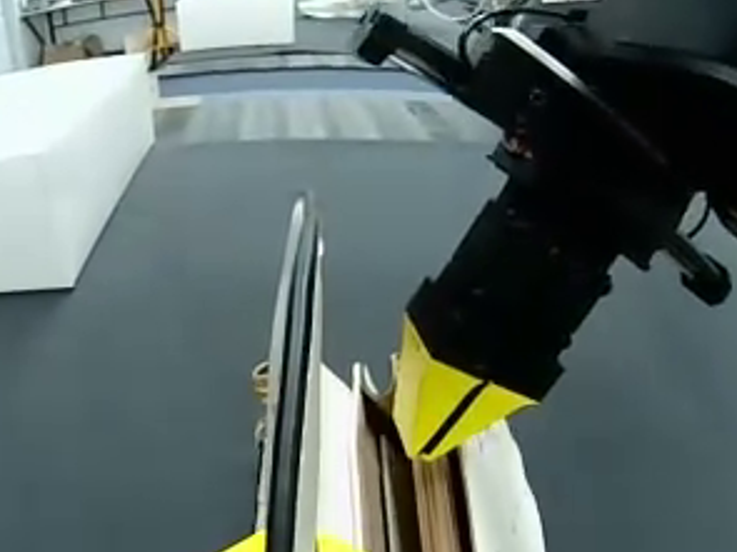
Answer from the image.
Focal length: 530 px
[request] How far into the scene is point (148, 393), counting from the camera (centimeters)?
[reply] The camera is 35.9cm from point (148, 393).
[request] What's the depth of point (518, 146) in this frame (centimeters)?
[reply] 13.3cm.
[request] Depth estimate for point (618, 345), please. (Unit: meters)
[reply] Close to 0.447m.
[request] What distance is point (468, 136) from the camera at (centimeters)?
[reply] Depth: 84.0cm.
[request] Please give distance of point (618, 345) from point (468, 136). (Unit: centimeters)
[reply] Approximately 49.1cm.
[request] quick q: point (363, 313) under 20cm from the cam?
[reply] no
